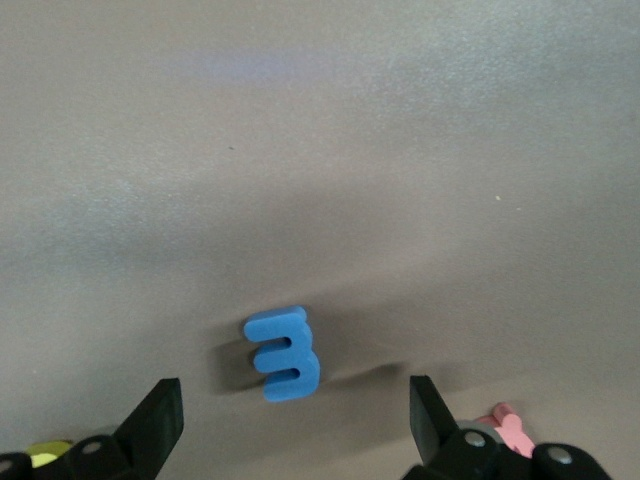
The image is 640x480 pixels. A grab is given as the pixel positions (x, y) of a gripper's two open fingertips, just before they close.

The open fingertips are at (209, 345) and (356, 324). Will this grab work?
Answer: Yes

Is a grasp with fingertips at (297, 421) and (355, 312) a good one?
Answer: No

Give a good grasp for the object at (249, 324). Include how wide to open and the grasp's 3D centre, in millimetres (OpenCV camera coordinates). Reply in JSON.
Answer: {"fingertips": [[231, 360], [341, 340]], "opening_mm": 47, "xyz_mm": [-15, 45, 158]}

